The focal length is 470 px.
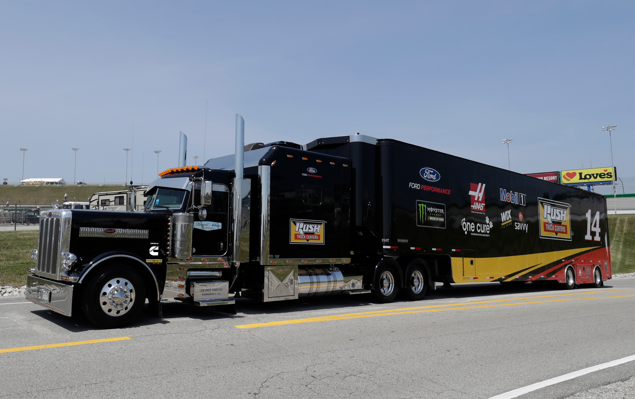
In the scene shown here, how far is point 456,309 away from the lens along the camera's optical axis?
10297mm

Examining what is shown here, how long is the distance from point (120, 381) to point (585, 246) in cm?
1898

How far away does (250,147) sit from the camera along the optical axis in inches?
403

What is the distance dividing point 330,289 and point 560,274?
36.0 feet

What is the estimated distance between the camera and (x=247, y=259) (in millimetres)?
8852

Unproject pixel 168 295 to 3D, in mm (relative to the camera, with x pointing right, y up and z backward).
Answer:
(-2482, -1600, -7809)

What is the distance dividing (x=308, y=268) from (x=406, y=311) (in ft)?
7.24

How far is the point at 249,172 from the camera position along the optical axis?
9.42 m

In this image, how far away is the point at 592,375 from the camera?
5113 mm

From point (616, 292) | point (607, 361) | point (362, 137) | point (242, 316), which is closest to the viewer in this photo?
point (607, 361)

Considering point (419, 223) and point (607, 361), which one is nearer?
point (607, 361)

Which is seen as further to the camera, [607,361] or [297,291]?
[297,291]

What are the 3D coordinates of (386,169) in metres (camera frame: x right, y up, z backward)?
(1.60, 0.70, -10.91)

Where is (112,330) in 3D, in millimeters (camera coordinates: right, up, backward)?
(-2966, -1908, -6789)

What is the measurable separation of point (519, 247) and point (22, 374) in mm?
13903

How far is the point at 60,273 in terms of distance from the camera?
22.7 ft

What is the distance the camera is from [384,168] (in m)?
10.9

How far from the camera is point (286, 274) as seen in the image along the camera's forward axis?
9344 mm

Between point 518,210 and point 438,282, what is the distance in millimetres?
3571

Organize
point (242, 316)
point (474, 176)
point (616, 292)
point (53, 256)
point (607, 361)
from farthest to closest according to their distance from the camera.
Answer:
point (616, 292) > point (474, 176) > point (242, 316) > point (53, 256) > point (607, 361)

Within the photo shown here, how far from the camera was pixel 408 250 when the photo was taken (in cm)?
1128

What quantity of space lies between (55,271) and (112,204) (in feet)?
9.11
